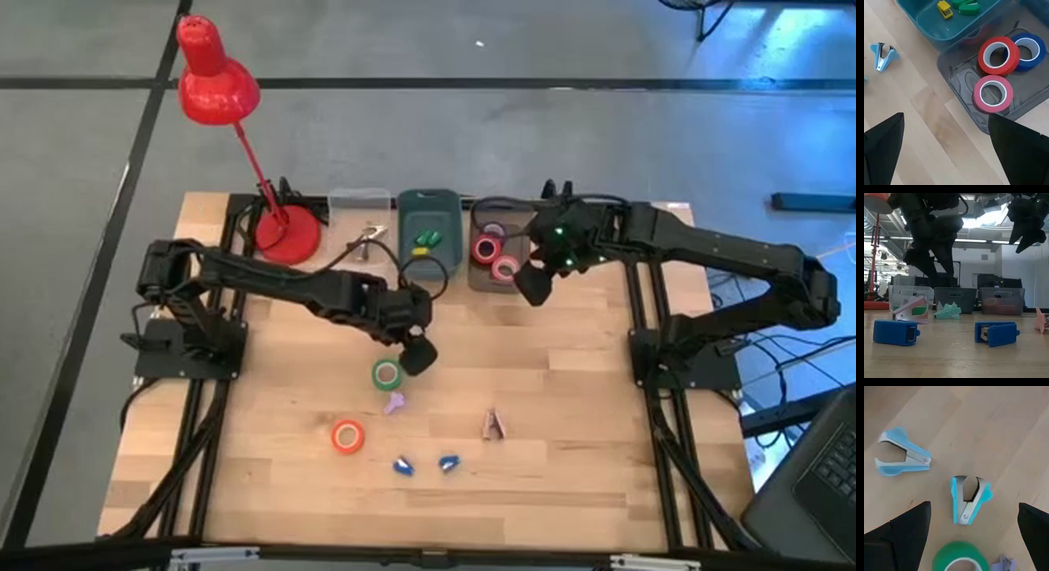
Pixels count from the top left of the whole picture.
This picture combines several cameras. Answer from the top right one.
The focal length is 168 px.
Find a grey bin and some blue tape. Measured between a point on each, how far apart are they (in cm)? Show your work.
Grey bin: pixel (1048, 84), depth ~ 28.3 cm
Blue tape: pixel (1029, 48), depth ~ 29.3 cm
Offset across the image ~ 7.0 cm
Depth offset = 29.3 - 28.3 = 1.0 cm
Straight-line distance = sqrt(offset across the image**2 + depth offset**2) = sqrt(7.0**2 + 1.0**2) = 7.1 cm
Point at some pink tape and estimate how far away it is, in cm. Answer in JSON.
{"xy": [993, 92], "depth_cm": 29.8}
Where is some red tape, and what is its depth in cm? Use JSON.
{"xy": [998, 54], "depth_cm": 30.2}
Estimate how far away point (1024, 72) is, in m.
0.295
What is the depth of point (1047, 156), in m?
0.059
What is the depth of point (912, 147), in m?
0.303
